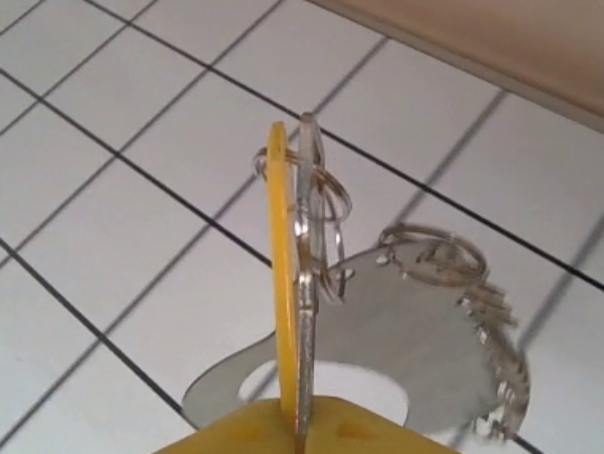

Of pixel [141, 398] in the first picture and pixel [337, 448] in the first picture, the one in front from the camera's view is pixel [337, 448] in the first picture.
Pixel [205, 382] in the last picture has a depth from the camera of 36 cm.
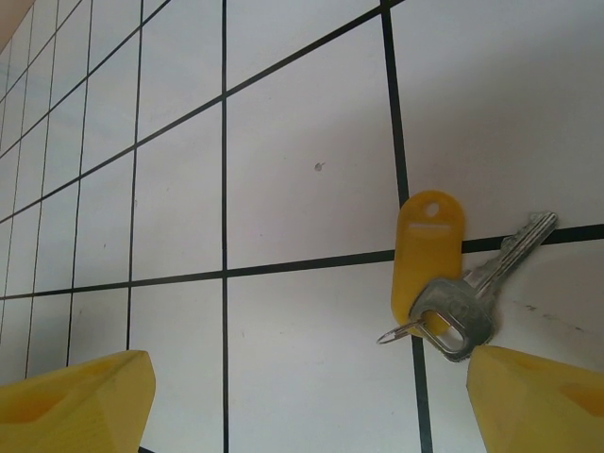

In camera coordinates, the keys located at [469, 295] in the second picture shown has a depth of 11 cm.
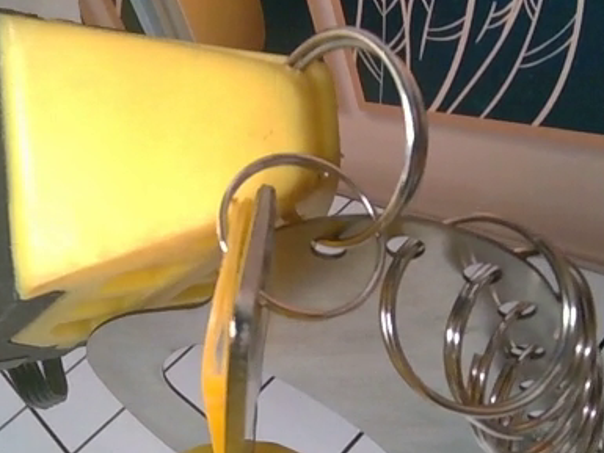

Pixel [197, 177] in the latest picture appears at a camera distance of 7 cm.
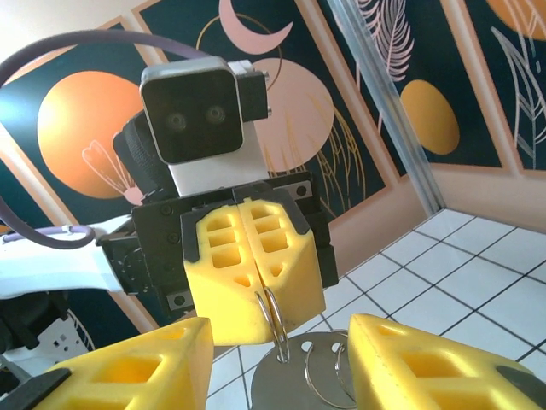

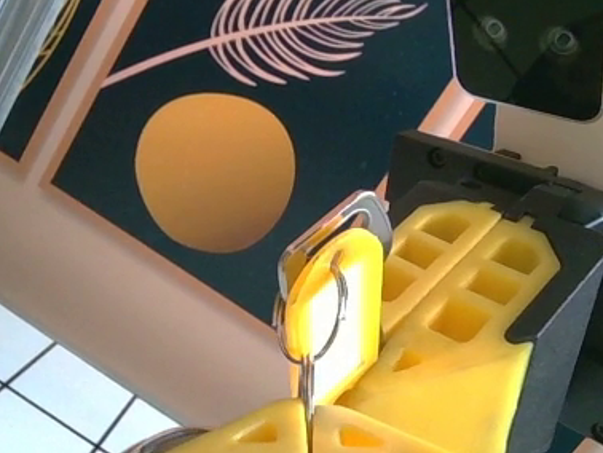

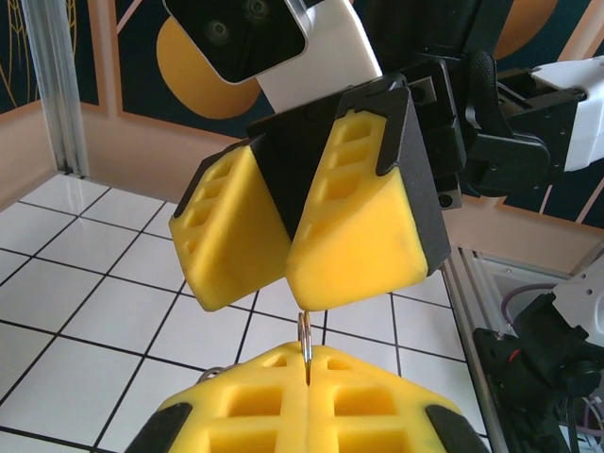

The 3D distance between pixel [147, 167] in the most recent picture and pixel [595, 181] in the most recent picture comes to 80 cm.
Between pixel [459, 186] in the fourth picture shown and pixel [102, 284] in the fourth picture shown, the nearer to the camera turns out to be pixel [102, 284] in the fourth picture shown.
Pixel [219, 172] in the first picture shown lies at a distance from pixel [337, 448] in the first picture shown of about 37 cm.
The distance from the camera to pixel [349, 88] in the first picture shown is 46 cm.
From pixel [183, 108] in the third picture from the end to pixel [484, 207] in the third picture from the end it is 77 cm.
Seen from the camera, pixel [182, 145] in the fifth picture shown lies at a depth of 68 cm.
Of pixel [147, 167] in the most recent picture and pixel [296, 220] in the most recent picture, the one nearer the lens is pixel [296, 220] in the most recent picture.
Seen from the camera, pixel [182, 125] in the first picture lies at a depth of 46 cm.
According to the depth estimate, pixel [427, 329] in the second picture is 12 cm from the camera.
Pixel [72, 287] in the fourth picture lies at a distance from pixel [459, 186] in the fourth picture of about 78 cm.
